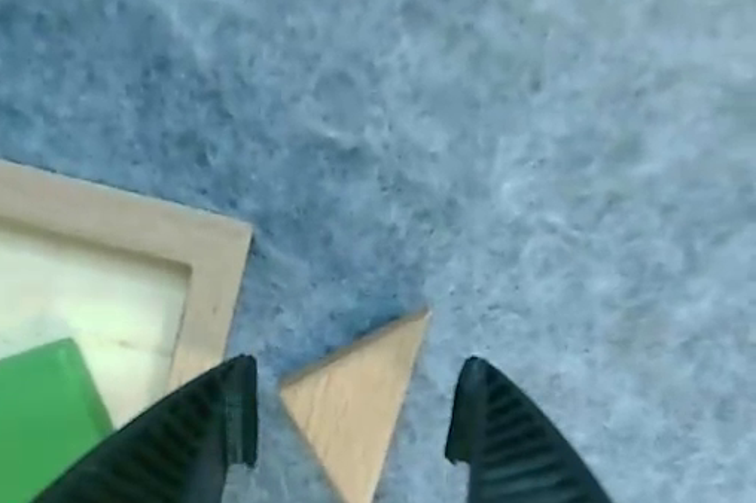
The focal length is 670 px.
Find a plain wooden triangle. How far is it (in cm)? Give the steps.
Pixel: (356, 407)
Edge pixels: (282, 385), (396, 420)
Span in the image = sqrt((396 - 282)^2 + (420 - 385)^2) = 119 px
Actual span: about 2.4 cm
Distance from the camera = focal length * actual span / span in the image = 670 * 2.4 / 119 = 13.5 cm
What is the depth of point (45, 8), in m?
0.13
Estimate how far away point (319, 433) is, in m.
0.13
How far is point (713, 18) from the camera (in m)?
0.12
